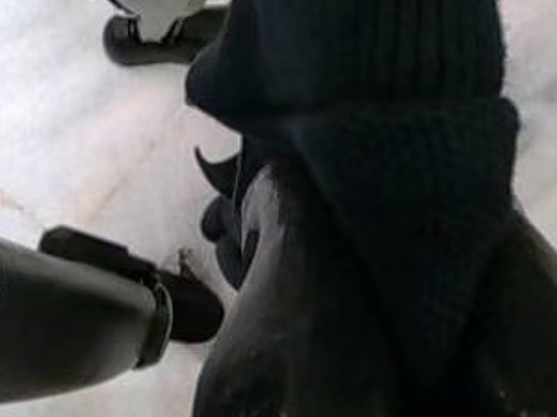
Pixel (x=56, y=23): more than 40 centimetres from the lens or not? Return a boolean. true
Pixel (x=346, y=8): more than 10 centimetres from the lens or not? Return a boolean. false
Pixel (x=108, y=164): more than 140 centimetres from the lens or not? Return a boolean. false
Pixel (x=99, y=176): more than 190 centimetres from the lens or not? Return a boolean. false
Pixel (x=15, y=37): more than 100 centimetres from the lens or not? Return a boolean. false
